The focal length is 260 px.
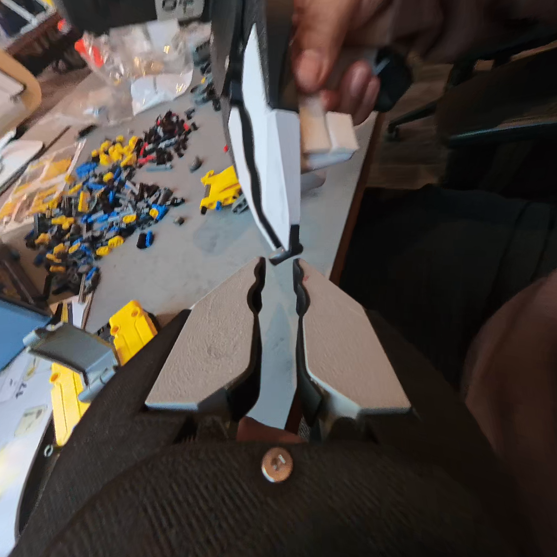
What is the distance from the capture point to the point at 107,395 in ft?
0.216

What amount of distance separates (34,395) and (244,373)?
229 millimetres

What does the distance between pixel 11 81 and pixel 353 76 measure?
1.972ft

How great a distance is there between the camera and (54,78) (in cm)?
346.8

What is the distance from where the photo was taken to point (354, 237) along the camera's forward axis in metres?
0.286

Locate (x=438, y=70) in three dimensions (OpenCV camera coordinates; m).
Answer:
(0.825, -1.069, 1.355)

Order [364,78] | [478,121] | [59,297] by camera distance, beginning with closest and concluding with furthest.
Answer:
1. [364,78]
2. [478,121]
3. [59,297]

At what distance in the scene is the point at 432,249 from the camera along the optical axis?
0.251 metres

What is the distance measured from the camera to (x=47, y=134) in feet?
1.744

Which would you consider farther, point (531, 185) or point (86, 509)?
point (531, 185)

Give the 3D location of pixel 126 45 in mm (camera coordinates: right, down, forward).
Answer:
(-255, -388, 444)

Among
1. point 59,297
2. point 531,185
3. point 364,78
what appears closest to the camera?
point 364,78

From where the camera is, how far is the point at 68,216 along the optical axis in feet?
1.081

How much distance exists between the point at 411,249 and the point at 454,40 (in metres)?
0.155

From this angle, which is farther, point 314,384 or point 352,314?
point 352,314

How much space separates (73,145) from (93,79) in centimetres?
32.0

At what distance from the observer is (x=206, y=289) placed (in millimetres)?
208

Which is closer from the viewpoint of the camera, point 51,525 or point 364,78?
point 51,525

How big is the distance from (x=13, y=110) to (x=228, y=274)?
0.520 m

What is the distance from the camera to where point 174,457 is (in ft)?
0.164

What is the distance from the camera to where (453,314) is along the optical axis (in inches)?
8.68

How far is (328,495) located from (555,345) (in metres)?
0.141

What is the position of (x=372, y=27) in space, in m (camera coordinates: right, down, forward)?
(0.056, -0.150, 0.158)
